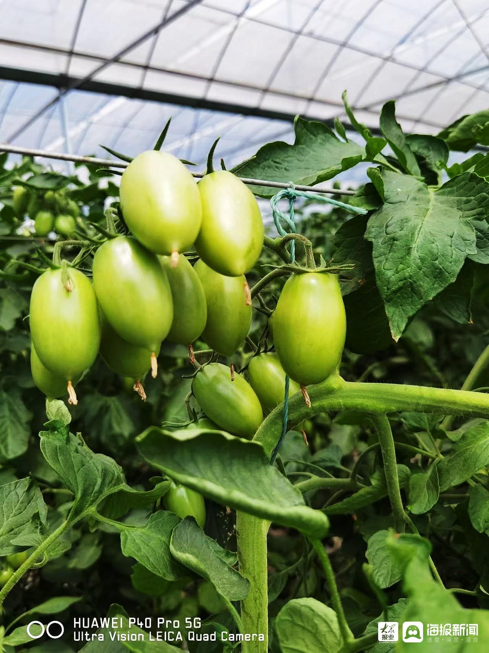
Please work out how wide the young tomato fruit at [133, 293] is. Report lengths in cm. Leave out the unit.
3.3
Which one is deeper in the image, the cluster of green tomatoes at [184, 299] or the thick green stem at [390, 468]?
thick green stem
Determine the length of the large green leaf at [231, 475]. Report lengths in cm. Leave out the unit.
8.8
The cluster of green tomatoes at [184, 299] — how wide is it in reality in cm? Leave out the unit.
14.6
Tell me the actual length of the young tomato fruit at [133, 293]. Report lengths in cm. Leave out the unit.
6.6
